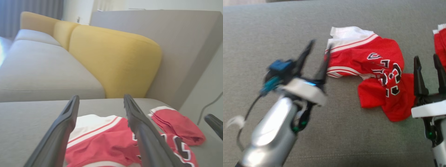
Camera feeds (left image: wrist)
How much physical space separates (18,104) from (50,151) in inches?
13.61

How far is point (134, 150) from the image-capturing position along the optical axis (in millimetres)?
218

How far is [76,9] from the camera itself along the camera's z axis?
7.108 feet

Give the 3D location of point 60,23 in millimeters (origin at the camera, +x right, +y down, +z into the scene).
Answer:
(-867, -1032, 1891)

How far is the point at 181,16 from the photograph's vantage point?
2.365 feet

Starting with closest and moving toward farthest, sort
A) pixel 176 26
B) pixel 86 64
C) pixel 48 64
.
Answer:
pixel 48 64
pixel 176 26
pixel 86 64

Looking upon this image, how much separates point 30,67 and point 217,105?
3.806ft

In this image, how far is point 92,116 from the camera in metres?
0.313

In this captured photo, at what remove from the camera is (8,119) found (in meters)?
0.239

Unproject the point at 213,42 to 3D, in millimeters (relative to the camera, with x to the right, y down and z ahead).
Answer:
(594, -239, 699)

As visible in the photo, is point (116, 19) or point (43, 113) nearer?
point (43, 113)

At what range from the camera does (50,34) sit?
2317 mm

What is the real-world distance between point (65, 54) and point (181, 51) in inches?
36.08

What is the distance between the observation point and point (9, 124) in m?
0.230

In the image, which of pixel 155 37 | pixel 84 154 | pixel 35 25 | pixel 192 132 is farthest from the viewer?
pixel 35 25

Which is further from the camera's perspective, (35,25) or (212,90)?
(35,25)

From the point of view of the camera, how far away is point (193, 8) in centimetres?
91.5

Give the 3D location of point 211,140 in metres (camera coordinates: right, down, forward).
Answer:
(0.388, 0.225, 0.447)

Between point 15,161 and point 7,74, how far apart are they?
0.451m

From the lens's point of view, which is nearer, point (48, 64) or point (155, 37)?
point (48, 64)

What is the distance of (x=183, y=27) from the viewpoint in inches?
27.94

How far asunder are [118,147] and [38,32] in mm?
2447

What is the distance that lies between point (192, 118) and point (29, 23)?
295.5 centimetres
